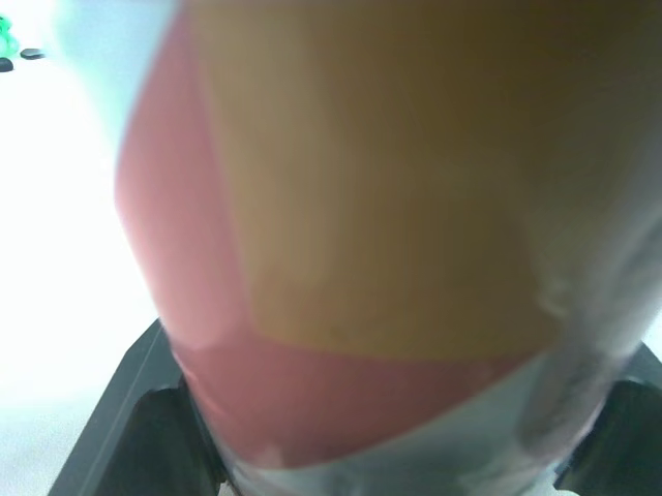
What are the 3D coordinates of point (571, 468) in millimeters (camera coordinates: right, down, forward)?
(39, 37, 66)

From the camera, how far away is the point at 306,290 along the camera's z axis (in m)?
0.050

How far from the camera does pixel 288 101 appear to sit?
0.140 feet

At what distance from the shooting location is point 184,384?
63 millimetres

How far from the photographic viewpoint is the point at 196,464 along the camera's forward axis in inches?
2.62

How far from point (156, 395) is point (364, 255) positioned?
3.9 cm

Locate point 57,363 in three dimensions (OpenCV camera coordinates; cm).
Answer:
(-8.2, 3.5, 11.9)

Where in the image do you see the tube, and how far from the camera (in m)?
(382, 238), 0.046 m

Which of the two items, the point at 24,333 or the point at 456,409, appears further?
the point at 24,333

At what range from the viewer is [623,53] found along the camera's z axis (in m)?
0.039

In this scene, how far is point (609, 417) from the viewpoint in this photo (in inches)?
2.40

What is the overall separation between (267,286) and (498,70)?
3.5 cm

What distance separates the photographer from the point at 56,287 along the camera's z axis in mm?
150

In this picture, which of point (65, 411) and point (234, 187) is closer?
point (234, 187)

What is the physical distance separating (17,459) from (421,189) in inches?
4.49

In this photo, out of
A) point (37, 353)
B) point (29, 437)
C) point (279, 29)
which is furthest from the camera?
point (37, 353)

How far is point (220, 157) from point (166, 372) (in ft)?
0.120

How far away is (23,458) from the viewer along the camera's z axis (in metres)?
0.095
